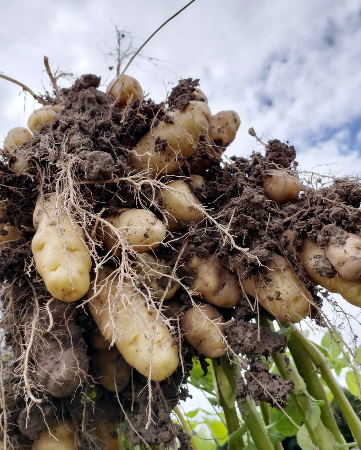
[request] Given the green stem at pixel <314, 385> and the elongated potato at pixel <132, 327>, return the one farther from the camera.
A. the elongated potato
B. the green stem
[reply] B. the green stem
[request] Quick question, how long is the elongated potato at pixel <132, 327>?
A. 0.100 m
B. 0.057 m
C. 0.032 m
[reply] A. 0.100 m
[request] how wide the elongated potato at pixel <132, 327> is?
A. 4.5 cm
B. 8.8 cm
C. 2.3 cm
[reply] A. 4.5 cm
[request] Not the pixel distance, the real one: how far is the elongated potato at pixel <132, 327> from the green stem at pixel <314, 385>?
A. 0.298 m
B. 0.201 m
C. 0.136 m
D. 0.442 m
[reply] B. 0.201 m
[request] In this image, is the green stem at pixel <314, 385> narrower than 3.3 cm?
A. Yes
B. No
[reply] A. Yes
